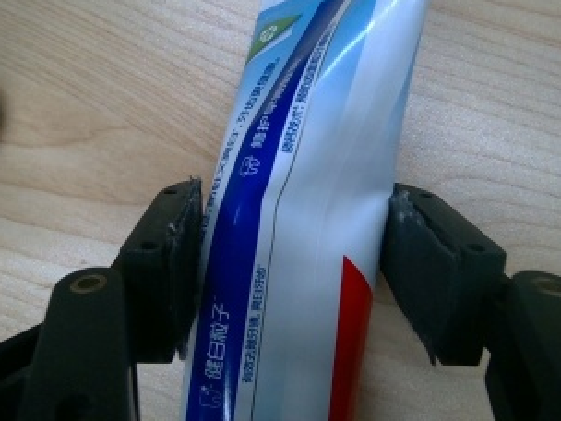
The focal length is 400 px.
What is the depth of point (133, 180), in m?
0.123
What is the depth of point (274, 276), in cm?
8.5
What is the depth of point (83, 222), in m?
0.124
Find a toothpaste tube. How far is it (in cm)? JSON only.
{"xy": [301, 187], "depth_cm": 8.6}
